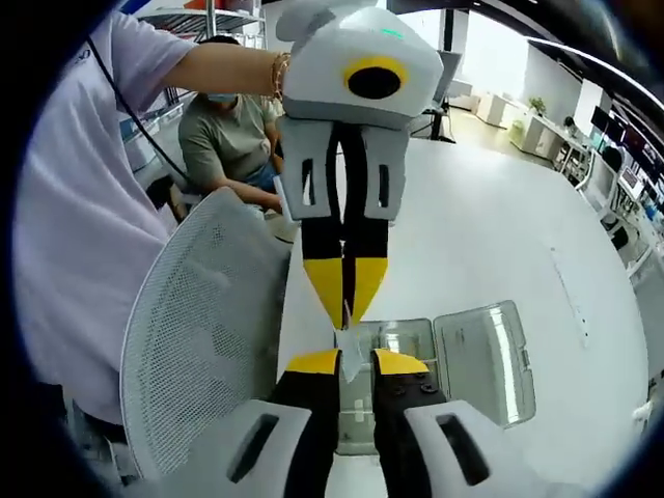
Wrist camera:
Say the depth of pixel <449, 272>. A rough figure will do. 342 mm
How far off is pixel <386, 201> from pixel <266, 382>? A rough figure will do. 293 mm
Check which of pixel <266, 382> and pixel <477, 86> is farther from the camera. pixel <477, 86>
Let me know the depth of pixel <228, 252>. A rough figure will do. 269 mm
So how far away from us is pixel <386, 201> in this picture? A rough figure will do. 128 mm
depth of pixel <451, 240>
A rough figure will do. 386 mm
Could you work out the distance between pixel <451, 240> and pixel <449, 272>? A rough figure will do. 77 mm
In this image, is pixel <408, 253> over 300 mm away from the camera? yep
